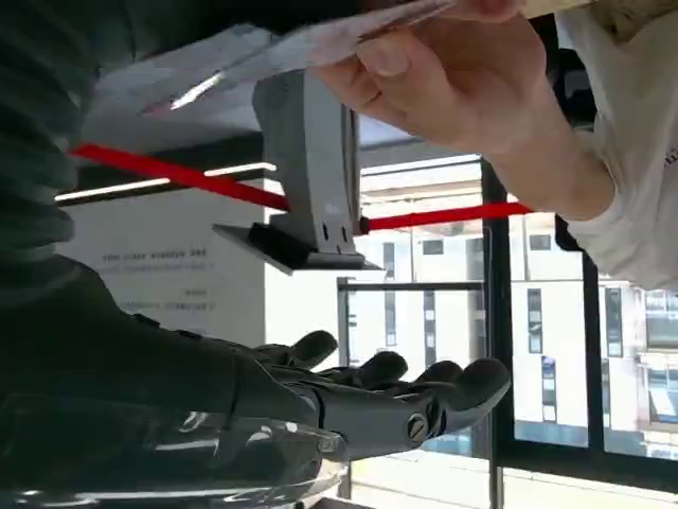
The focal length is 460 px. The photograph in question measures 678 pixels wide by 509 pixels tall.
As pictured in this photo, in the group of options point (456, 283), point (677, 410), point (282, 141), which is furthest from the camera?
point (456, 283)

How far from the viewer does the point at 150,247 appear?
3.84 metres

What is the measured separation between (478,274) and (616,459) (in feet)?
5.22

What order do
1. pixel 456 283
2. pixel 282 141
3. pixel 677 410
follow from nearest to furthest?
1. pixel 282 141
2. pixel 677 410
3. pixel 456 283

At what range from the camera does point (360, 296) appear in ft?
13.54

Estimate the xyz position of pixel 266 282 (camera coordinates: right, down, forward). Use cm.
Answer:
(-48.9, 19.5, 321.9)

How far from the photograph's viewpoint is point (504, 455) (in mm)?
3221

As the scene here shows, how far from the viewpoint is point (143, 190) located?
3992 mm

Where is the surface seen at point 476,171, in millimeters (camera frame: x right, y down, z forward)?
(1115, -672, 3625)

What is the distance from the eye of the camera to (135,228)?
3966mm

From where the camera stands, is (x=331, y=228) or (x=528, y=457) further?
(x=528, y=457)

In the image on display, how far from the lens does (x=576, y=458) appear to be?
295.4 centimetres

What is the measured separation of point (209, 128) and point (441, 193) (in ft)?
6.16

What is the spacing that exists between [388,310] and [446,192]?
113.0 cm

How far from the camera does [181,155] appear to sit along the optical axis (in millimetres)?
3763

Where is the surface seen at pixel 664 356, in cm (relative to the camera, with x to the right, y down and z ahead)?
(214.5, 67.6, 279.9)

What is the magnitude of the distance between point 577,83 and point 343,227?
0.76m

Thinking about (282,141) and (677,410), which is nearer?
(282,141)

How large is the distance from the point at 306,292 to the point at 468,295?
1297 millimetres

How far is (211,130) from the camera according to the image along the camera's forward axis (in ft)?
11.02

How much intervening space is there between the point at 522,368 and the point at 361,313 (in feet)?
4.78

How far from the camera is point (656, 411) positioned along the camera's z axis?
2778 mm

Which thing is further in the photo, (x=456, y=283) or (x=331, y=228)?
(x=456, y=283)
